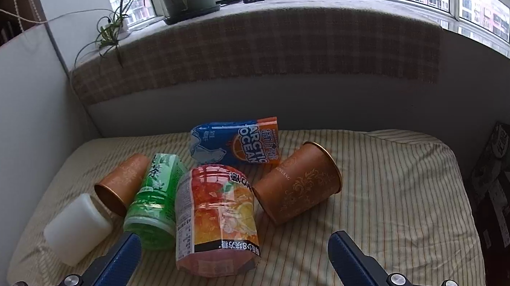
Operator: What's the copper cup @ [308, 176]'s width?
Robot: roughly 5.8 cm
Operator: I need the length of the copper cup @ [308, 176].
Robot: roughly 8.9 cm
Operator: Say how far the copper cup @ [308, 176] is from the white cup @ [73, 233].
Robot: roughly 30.1 cm
